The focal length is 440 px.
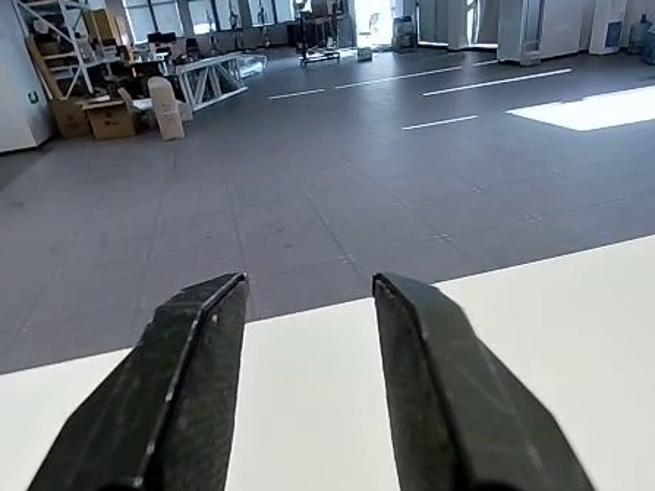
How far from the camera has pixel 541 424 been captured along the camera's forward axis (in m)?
0.058

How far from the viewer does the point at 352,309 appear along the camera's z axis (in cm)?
49.3

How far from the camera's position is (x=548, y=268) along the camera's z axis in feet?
1.727

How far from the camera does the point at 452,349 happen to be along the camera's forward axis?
65 millimetres

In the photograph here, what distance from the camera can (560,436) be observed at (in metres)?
0.058

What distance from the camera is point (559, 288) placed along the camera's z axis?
0.493 metres

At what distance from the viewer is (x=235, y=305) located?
8.7 centimetres

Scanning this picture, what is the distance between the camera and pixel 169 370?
0.203 ft
